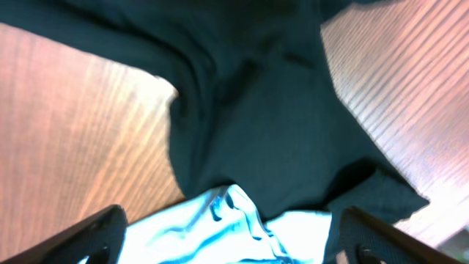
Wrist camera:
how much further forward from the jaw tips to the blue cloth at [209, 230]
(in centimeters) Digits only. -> 13
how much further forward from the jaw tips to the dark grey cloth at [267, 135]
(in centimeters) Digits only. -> 12
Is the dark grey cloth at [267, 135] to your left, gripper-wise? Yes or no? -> no
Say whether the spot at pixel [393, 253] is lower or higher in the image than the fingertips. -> lower
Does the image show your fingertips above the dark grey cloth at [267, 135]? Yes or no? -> no
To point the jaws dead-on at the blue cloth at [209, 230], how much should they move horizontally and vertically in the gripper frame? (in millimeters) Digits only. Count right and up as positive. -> (-27, -144)
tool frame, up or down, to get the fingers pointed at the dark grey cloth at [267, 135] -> down
